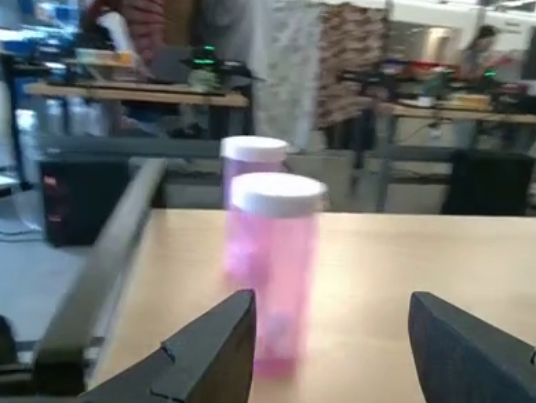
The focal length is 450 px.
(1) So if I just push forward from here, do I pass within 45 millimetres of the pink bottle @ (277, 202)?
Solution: Yes.
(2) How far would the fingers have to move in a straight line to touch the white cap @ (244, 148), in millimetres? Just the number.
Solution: 98
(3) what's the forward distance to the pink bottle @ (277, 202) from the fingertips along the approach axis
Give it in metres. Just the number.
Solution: 0.039
